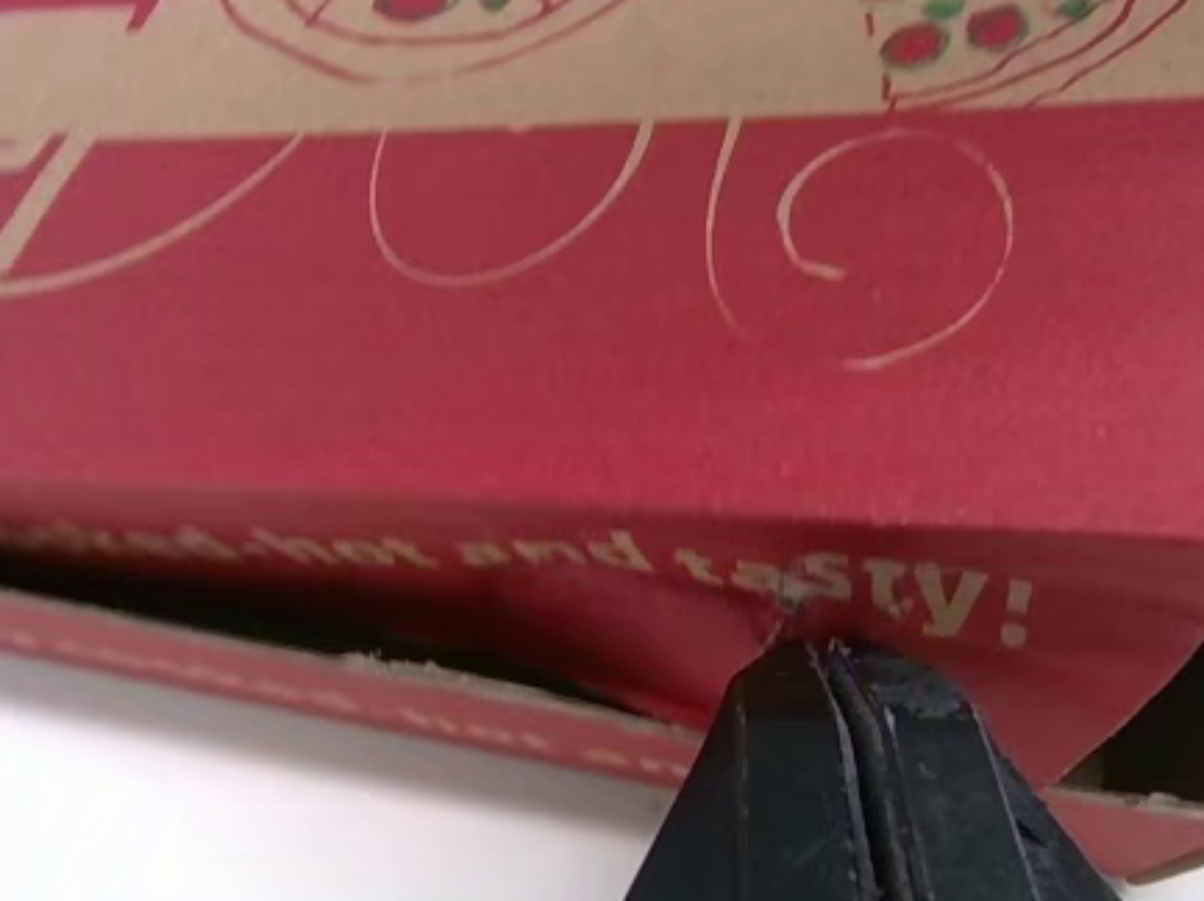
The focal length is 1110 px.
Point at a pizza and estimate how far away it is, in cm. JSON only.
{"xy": [982, 6], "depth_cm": 10.8}
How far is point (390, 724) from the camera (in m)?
0.159
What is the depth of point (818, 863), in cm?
6.6
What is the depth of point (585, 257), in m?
0.101
